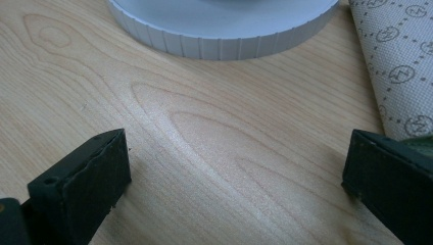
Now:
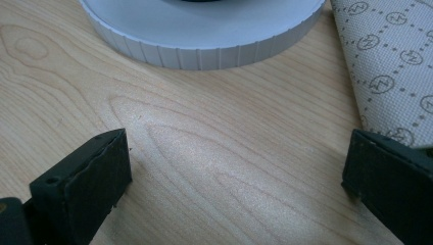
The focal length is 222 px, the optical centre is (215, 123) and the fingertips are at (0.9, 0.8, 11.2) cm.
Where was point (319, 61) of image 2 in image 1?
[336, 54]
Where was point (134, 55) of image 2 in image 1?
[155, 45]
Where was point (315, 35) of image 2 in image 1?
[331, 29]
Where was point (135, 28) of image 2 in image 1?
[157, 17]
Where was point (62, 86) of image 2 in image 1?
[85, 73]
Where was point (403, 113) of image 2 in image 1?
[424, 101]
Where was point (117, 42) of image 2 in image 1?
[139, 31]
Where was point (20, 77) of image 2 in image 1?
[45, 63]
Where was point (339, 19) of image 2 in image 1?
[357, 13]
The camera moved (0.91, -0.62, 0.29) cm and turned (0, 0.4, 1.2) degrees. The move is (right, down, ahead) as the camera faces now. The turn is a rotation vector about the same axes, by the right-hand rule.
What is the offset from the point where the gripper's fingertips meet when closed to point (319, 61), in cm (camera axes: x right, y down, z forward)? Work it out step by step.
In image 1: (336, 54)
Lens distortion: small
With the camera's turn undone = (336, 54) rotated by (0, -0.4, -1.2) degrees = (333, 52)
Parallax in x = 333 - 319 = 14 px
Pixels from centre = 333 - 215 = 118 px
Depth = (focal length * move right - pixels from centre * move ahead) / parallax = (222 * 0.91 - 118 * 0.29) / 14 = (202.02 - 34.22) / 14 = 167.8 / 14 = 12.0 cm
Right of the camera = (x - centre x) * depth / focal length = (319 - 215) * 12.0 / 222 = 5.6 cm
Down from the camera = (y - centre y) * depth / focal length = (61 - 123) * 12.0 / 222 = -3.4 cm
From the fingertips = (right, down, depth) - fingertips = (5.6, -3.4, 12.0) - (0.9, 0.8, 11.2) = (4.7, -4.2, 0.8) cm
Would closing now pinch that exact spot? no
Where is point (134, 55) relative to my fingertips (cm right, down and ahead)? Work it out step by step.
In image 1: (155, 45)
Lens distortion: small
With the camera's turn undone = (155, 45) rotated by (0, -0.4, -1.2) degrees = (152, 46)
Parallax in x = 152 - 134 = 18 px
Pixels from centre = 152 - 215 = -63 px
Depth = (focal length * move right - pixels from centre * move ahead) / parallax = (222 * 0.91 - (-63) * 0.29) / 18 = (202.02 - (-18.27)) / 18 = 220.29 / 18 = 12.2 cm
Right of the camera = (x - centre x) * depth / focal length = (134 - 215) * 12.2 / 222 = -4.5 cm
Down from the camera = (y - centre y) * depth / focal length = (55 - 123) * 12.2 / 222 = -3.7 cm
From the fingertips = (right, down, depth) - fingertips = (-4.5, -3.7, 12.2) - (0.9, 0.8, 11.2) = (-5.4, -4.5, 1.0) cm
Would closing now pinch that exact spot? no
